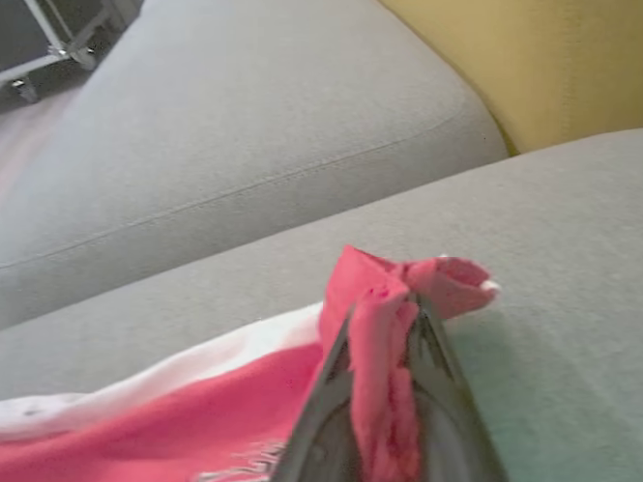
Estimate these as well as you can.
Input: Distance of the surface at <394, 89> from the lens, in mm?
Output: 510
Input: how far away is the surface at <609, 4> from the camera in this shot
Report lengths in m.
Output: 0.357
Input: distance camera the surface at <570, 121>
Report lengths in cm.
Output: 42.4
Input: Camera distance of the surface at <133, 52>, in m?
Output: 0.882
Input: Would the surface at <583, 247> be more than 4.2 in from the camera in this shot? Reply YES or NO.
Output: YES.
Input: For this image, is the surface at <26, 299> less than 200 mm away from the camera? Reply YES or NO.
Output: NO.
